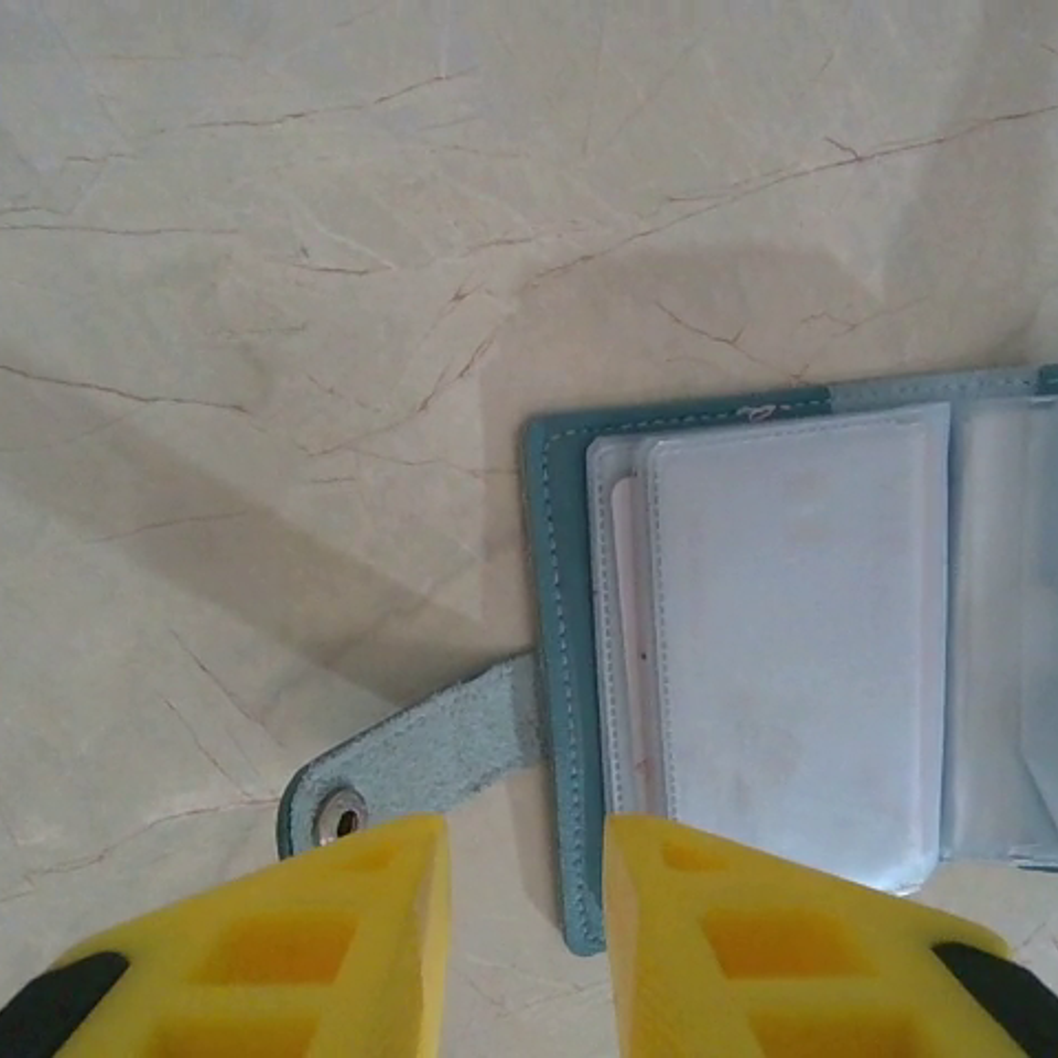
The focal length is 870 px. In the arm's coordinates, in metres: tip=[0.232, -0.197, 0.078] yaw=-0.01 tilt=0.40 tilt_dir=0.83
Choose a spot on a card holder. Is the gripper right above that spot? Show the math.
Card holder: pixel (796, 642)
Spot straight below the gripper: (433, 691)
Gap right in the image ≈ 0.065 m
Gap up in the image ≈ 0.004 m
Image right, in the arm's axes = (cos(yaw), sin(yaw)) = (cos(-0.01), sin(-0.01)) = (1.000, -0.010)
Image up, in the arm's axes = (-sin(yaw), cos(yaw)) = (0.010, 1.000)
Move = gap right * image right + gap up * image up = 0.065 * (1.000, -0.010) + 0.004 * (0.010, 1.000) = (0.065, 0.003) m
New position = tip + move = (0.232, -0.197) + (0.065, 0.003) = (0.297, -0.194) m
Distance to move = sqrt(0.065^2 + 0.003^2) = 0.065 m
Lined up (within 0.02 m)? 0.065 >= 0.02, so no
